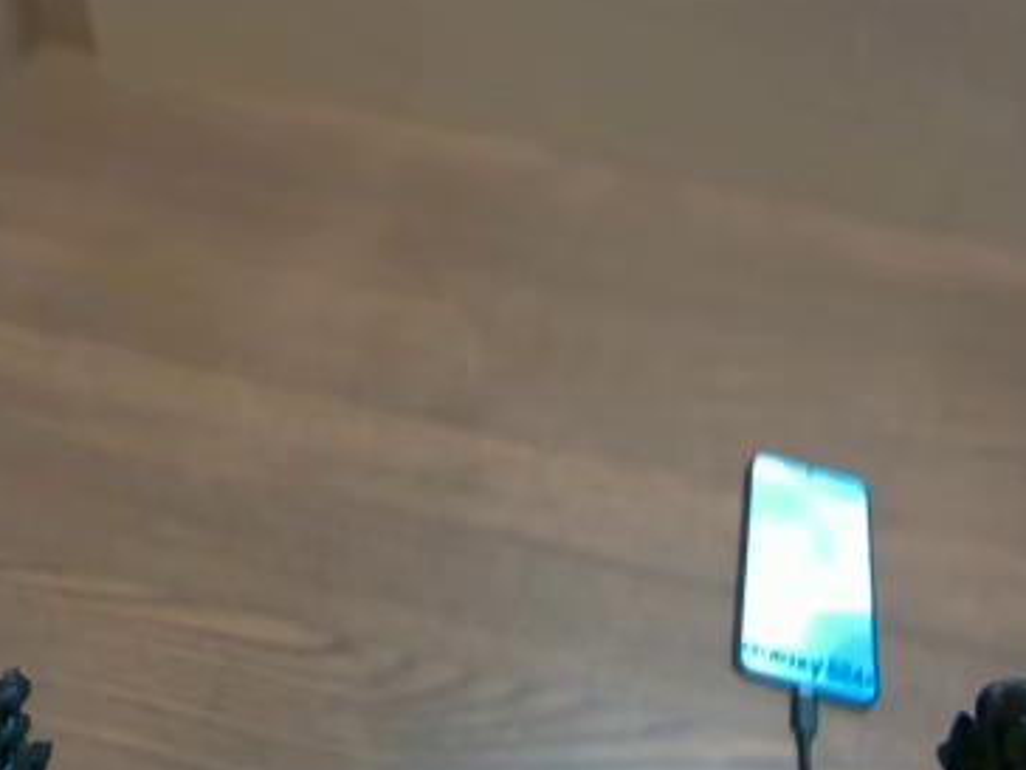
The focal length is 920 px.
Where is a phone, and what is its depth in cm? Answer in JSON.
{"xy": [801, 647], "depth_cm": 49.2}
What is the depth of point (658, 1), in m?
0.75
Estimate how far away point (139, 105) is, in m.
0.80
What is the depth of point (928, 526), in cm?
57.3
